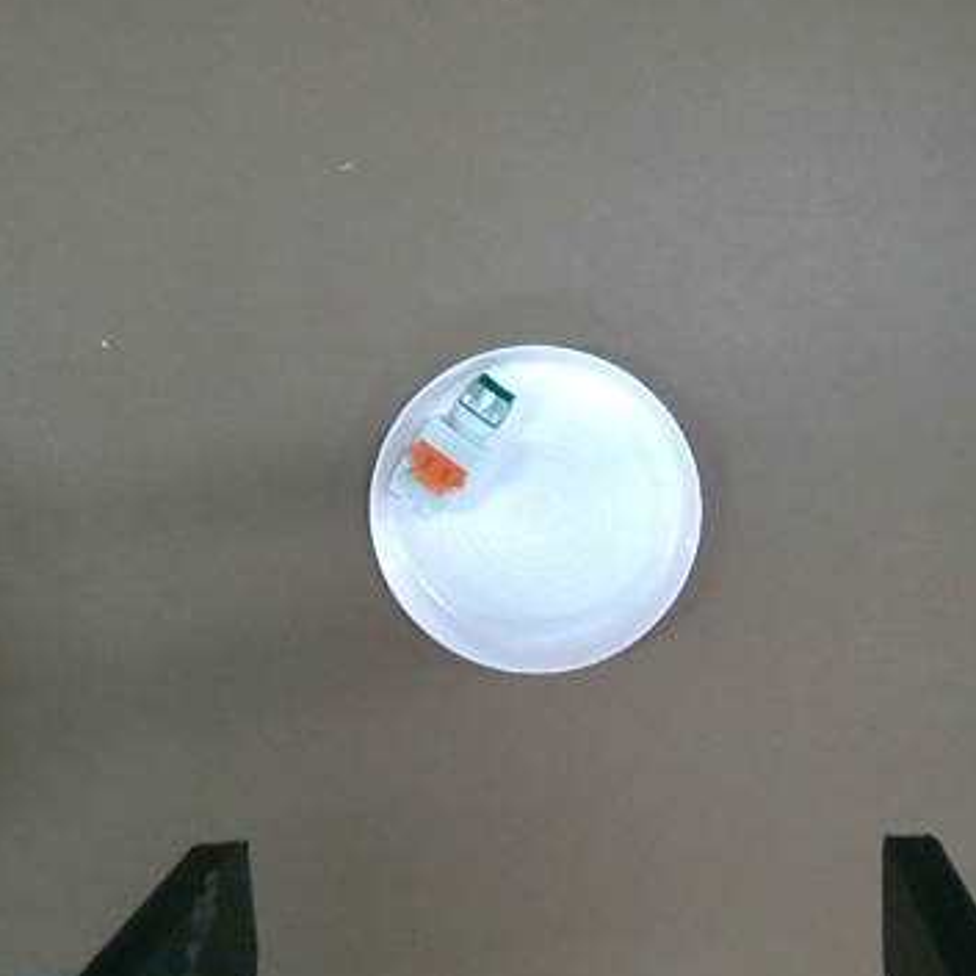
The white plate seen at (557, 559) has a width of 18.5 cm.
